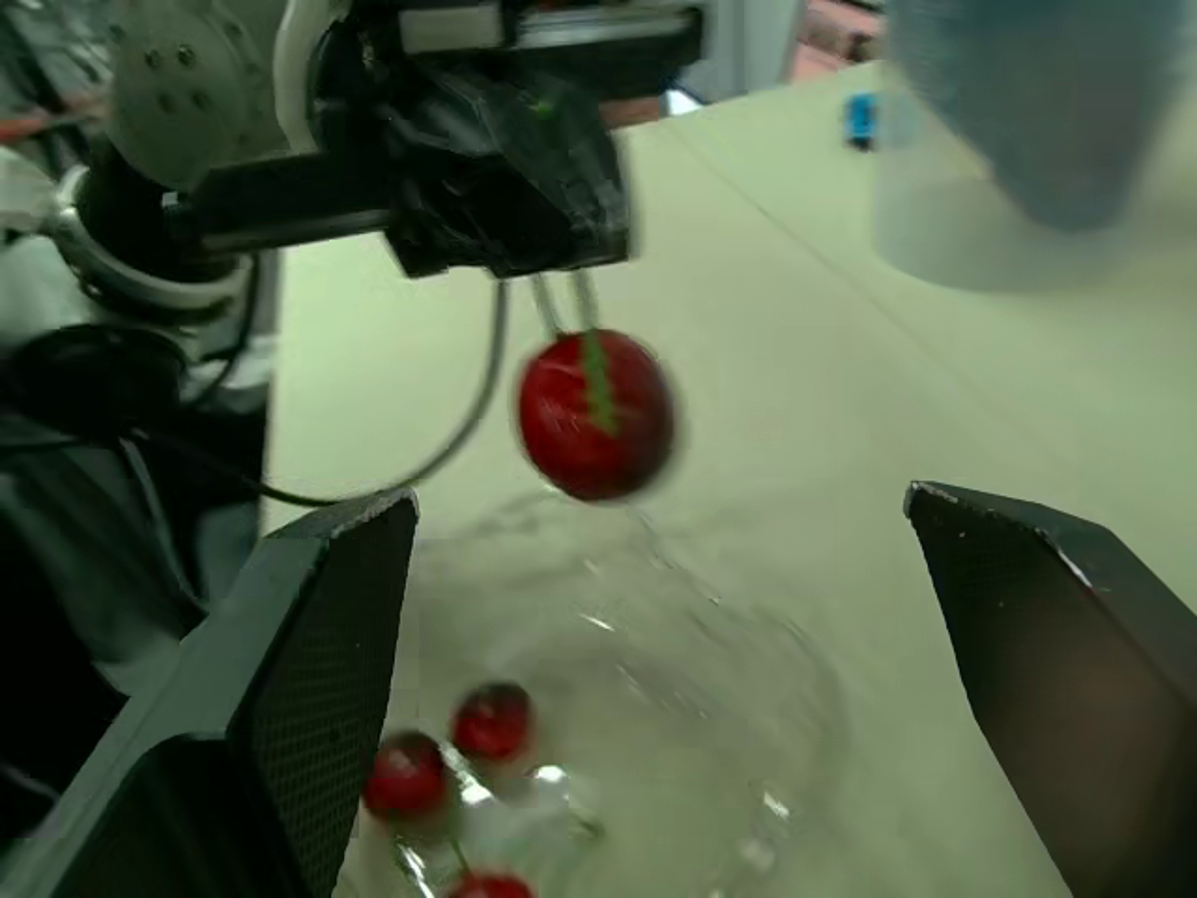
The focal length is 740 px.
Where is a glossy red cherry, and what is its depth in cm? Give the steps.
Pixel: (492, 728)
Edge pixels: (455, 722), (532, 722)
Apparent span = 532 − 455 = 77 px
Physical span ≈ 2.9 cm
Depth = focal length × physical span ÷ apparent span = 740 × 2.9 ÷ 77 = 27.9 cm
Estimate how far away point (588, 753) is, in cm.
27.4
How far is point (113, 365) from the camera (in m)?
0.283
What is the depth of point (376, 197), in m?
0.147
